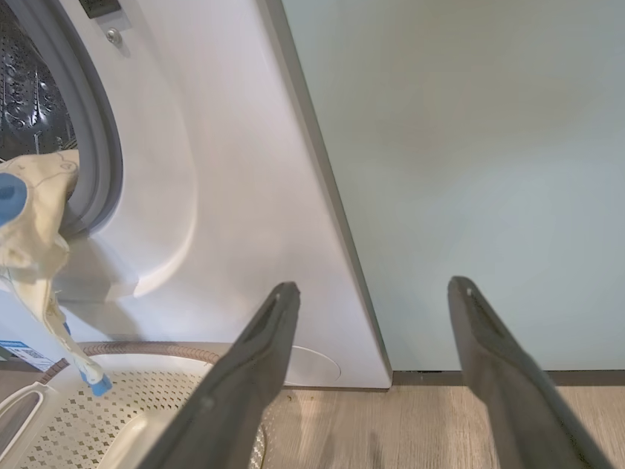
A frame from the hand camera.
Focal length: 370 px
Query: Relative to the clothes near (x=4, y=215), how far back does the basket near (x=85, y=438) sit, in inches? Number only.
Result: 8.1
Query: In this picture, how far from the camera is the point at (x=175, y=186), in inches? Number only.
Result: 12.1
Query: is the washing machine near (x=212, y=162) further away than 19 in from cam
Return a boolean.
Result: false
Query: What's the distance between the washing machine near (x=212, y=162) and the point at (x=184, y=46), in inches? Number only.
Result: 2.9
